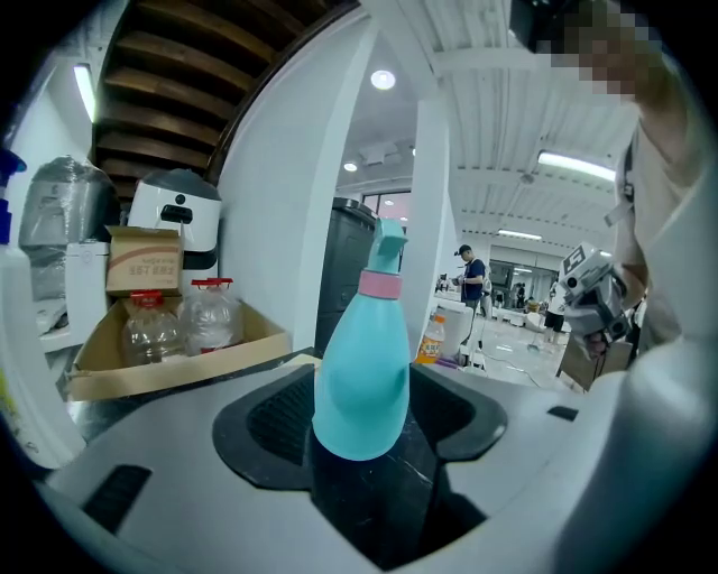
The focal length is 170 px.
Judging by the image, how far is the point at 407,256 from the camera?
1.172 metres

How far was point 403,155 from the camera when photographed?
4578 mm

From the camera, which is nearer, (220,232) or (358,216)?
(358,216)

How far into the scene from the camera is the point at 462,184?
8.661 feet

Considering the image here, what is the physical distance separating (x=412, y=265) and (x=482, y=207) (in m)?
3.727

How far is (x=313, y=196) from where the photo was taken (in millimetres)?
455

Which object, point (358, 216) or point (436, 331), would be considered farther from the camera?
point (358, 216)

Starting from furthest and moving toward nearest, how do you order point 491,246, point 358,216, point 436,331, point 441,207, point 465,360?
1. point 491,246
2. point 441,207
3. point 358,216
4. point 465,360
5. point 436,331

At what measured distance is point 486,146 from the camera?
1558mm

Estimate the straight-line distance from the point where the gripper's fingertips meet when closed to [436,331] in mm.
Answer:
407

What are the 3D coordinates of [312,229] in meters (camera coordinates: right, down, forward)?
(-0.146, -0.162, 0.476)

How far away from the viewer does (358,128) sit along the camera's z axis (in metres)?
3.780

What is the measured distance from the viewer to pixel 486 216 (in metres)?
3.711

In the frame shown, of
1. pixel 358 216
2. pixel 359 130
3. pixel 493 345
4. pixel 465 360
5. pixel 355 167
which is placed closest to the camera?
pixel 465 360

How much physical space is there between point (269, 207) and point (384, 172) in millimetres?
6836

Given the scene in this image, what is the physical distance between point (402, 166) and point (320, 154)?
6279 mm

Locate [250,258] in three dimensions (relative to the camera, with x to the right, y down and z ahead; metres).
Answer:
(-0.493, -0.114, 0.669)

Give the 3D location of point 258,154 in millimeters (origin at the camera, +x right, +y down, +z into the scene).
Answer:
(-581, -733, 726)

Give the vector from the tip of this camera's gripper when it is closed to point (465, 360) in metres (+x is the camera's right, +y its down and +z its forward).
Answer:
(0.412, 0.259, 0.485)

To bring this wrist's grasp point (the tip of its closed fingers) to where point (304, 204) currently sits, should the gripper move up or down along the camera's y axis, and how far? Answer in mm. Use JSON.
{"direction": "up", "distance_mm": 290}

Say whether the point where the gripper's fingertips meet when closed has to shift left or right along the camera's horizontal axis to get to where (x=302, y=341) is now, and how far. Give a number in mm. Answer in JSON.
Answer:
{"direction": "left", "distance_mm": 201}

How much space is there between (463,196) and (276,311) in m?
4.068

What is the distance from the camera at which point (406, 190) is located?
6203mm

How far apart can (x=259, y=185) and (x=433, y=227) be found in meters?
1.050

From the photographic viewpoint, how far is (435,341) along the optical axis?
0.444 metres

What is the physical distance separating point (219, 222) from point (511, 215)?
5342mm

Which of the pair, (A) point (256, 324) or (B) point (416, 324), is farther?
(B) point (416, 324)
